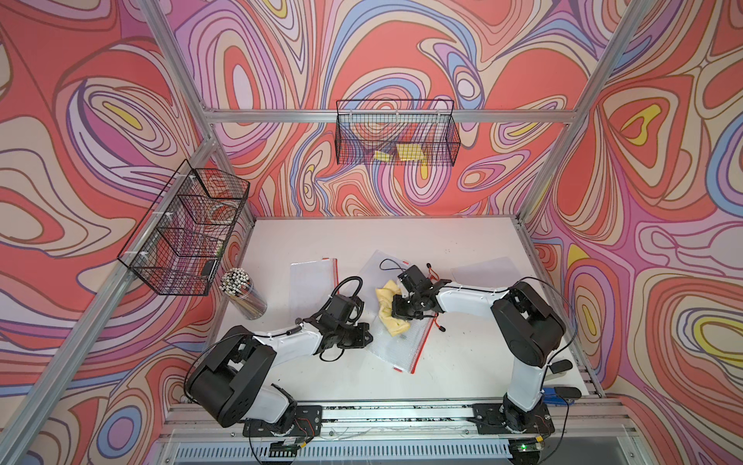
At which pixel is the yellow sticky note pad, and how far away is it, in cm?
(407, 151), 91.5 cm
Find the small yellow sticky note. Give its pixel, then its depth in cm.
(381, 155), 83.9 cm
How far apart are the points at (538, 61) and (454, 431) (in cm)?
104.9
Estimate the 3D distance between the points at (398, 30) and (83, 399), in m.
1.097
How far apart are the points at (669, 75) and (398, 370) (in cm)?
97.9
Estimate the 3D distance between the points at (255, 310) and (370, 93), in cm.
77.8
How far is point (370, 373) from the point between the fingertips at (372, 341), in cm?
9.1
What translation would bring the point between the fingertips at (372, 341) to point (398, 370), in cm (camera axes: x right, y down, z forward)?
7.8, 7.1, -4.3
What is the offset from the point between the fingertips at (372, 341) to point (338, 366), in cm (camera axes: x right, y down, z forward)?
-10.3, 6.4, -3.1
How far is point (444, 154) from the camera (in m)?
0.930
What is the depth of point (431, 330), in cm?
91.2
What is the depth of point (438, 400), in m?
0.799
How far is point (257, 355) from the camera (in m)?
0.453
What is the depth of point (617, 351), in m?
0.780
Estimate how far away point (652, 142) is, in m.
0.674
